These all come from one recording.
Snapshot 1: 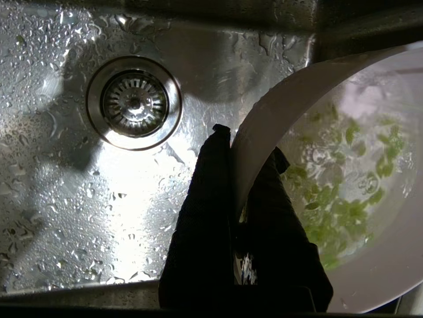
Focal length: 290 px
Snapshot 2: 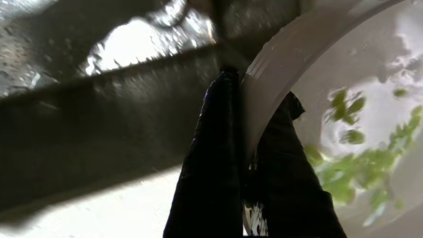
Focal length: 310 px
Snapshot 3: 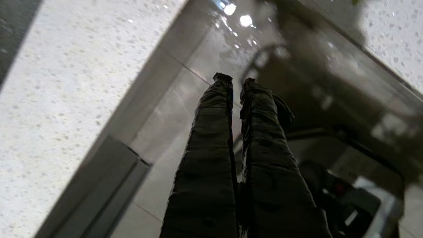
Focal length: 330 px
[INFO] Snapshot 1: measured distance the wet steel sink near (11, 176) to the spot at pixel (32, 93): 4.4 inches
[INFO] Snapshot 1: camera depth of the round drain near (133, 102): 14.9 inches
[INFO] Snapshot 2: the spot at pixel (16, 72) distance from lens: 14.9 inches
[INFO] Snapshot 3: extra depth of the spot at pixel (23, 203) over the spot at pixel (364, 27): 3.6 inches
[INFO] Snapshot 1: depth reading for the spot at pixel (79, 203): 15.5 inches
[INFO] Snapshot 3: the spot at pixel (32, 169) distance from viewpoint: 12.7 inches
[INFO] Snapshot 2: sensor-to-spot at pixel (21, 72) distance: 15.0 inches
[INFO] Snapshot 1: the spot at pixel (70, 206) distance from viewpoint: 15.5 inches
